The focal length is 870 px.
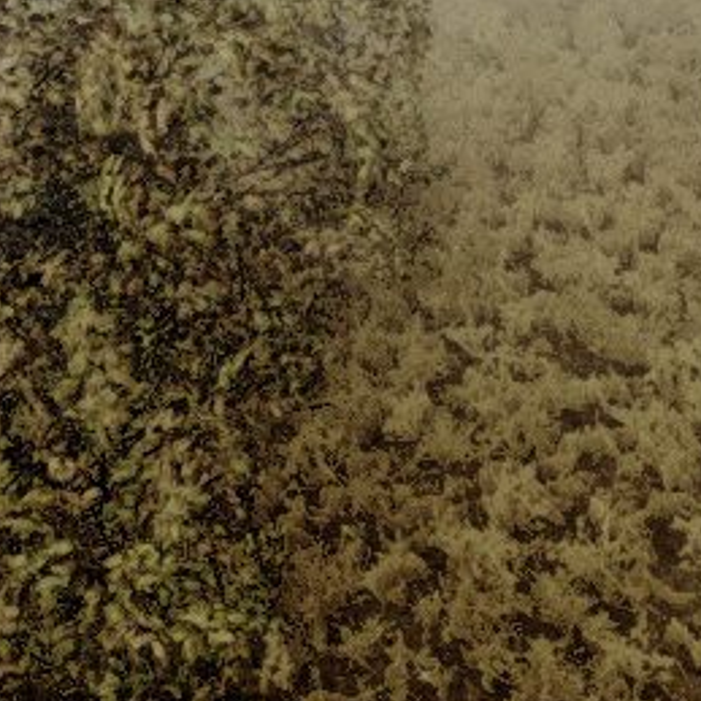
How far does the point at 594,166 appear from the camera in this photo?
10004 mm

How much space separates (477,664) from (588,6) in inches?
324

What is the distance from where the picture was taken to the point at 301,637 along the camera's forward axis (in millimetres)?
7208

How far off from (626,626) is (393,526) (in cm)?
183

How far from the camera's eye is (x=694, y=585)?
7076 mm

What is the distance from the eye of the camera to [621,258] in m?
9.03

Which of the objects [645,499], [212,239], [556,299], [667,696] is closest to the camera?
[212,239]

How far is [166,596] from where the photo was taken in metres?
5.47

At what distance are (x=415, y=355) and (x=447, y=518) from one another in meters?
1.63

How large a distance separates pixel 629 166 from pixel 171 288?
6.16 metres

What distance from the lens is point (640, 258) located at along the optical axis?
28.6 ft

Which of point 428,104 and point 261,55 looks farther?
point 428,104

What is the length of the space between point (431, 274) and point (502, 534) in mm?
3225

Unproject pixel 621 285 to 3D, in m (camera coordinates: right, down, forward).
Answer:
(2.56, -0.71, 8.68)

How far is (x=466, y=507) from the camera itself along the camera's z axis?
7684 millimetres

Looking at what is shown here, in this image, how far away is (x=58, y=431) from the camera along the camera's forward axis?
425 cm

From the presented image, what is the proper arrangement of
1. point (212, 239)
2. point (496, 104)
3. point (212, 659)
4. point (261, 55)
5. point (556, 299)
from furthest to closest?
point (496, 104), point (556, 299), point (212, 659), point (212, 239), point (261, 55)

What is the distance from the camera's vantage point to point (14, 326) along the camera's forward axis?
5.50 meters

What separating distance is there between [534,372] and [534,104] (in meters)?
4.18

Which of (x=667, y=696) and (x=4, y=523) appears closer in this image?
(x=4, y=523)

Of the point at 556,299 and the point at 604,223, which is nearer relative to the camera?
the point at 556,299

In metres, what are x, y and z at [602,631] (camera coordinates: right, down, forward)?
(1.68, 1.82, 6.73)

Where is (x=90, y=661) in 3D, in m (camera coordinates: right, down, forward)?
(-1.61, 1.82, 5.66)
